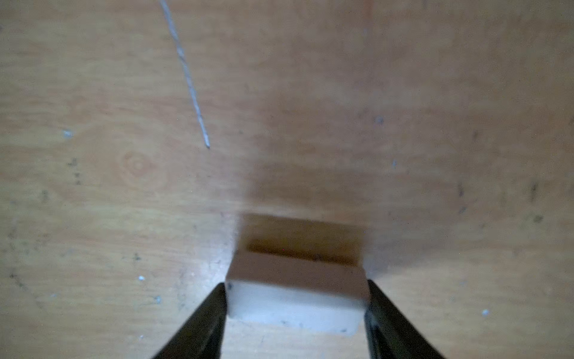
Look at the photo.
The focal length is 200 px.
Camera-to-pale block seen at (295, 299) range? (Unit: mm) Just the number. 80
